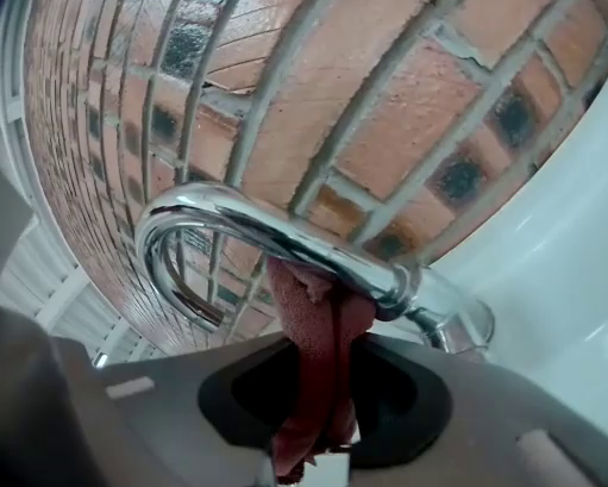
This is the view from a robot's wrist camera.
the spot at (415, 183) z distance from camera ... 113 millimetres
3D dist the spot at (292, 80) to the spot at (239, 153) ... 69 millimetres
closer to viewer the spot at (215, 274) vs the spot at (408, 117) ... The spot at (408, 117)
